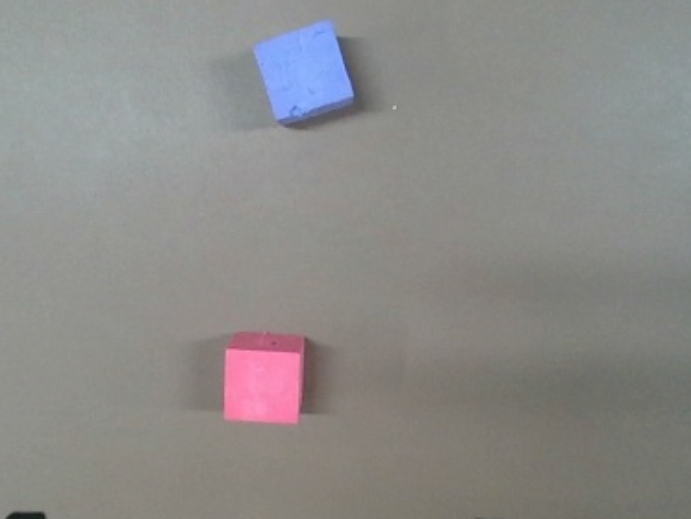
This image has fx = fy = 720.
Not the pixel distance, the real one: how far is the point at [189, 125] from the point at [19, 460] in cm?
Around 34.1 centimeters.
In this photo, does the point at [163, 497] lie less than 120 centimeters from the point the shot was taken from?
Yes.
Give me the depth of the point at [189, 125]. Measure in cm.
Around 59.8 centimeters.
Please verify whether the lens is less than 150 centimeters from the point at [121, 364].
Yes.
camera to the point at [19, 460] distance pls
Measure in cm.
Around 63.0 centimeters.
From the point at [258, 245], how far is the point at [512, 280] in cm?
Around 21.7 centimeters.
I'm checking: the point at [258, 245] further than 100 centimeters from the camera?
No.
